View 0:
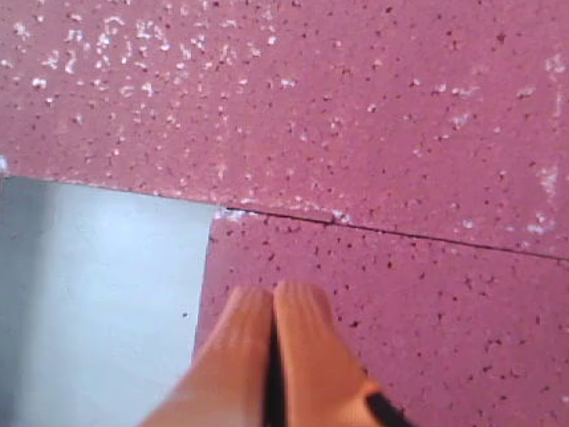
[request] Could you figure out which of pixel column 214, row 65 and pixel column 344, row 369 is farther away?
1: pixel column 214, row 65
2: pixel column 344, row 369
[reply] 1
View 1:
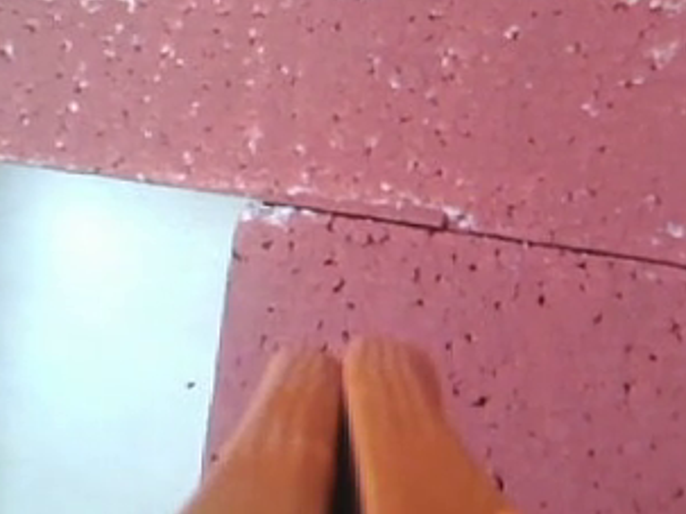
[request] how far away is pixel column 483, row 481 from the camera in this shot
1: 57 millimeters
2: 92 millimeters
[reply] 2
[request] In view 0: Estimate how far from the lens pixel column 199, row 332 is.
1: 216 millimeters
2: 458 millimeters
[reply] 1
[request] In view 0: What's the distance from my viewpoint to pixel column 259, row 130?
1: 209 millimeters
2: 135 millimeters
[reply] 1
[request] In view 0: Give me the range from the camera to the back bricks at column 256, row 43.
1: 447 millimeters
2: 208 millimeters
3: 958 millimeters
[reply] 2
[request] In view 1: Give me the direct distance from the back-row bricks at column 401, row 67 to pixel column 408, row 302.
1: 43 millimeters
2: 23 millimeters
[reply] 1
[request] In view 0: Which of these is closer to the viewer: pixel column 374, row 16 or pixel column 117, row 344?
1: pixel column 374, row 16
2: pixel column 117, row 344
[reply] 1
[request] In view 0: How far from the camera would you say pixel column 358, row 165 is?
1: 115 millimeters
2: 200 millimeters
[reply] 2
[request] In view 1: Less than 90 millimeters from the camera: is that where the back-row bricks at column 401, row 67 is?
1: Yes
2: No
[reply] 2
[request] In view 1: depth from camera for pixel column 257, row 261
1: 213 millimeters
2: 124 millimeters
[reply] 1
